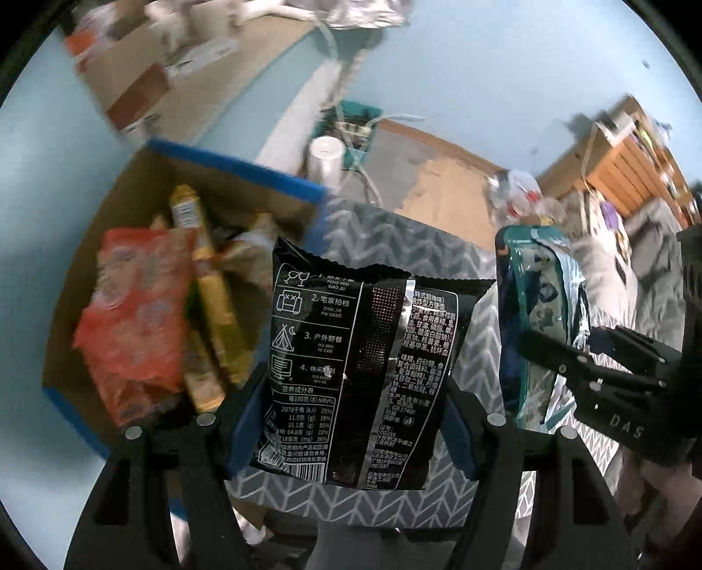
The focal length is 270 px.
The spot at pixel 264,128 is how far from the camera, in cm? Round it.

58cm

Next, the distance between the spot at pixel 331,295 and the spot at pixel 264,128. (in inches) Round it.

27in

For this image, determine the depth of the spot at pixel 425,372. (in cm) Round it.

9cm

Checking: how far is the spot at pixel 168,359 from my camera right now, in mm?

152mm

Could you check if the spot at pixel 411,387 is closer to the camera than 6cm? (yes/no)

no

